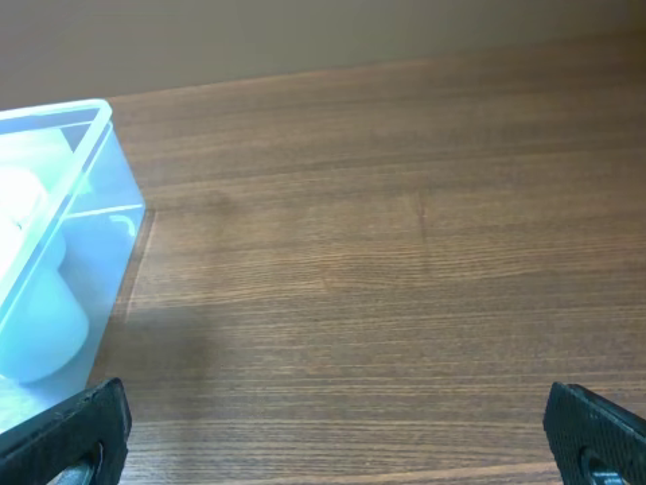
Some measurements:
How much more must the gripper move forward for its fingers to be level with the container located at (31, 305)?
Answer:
12.2 cm
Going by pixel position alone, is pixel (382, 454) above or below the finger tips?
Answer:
Below
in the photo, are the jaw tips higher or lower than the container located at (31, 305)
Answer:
Lower
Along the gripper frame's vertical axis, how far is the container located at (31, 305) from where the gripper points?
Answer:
Down by 5.5 cm
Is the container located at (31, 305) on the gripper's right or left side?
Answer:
Left
